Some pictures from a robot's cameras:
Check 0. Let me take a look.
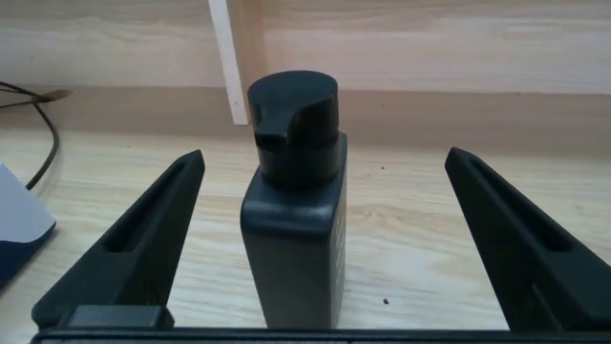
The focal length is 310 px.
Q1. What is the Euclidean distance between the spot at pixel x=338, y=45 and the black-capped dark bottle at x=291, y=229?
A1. 0.317 metres or so.

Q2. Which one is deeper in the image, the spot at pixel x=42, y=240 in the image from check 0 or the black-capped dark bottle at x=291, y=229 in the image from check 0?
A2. The spot at pixel x=42, y=240 in the image from check 0 is more distant.

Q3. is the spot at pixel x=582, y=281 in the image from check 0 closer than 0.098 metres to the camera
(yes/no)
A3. Yes.

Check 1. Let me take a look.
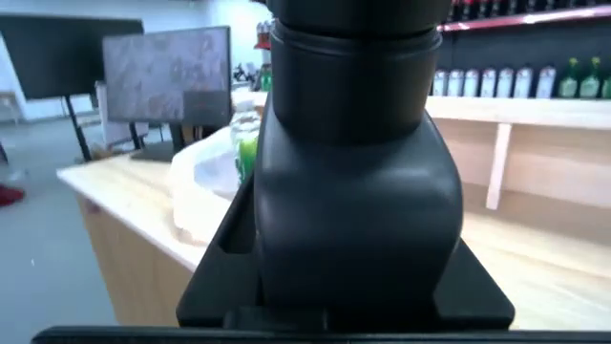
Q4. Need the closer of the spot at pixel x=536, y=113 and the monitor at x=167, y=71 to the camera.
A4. Should be the spot at pixel x=536, y=113.

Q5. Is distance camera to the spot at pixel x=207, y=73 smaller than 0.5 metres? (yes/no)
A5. No.

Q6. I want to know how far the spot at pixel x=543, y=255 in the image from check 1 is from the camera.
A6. About 0.432 metres from the camera.

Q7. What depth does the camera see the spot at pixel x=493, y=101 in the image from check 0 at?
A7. About 0.363 metres.

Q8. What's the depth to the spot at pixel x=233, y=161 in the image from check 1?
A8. Looks like 0.641 metres.

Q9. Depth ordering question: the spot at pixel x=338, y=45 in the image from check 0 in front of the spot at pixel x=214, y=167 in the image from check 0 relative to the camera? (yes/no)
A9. No.

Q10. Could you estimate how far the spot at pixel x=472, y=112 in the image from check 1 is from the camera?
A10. Depth: 0.508 metres.

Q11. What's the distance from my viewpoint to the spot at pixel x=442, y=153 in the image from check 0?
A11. 0.304 metres from the camera.

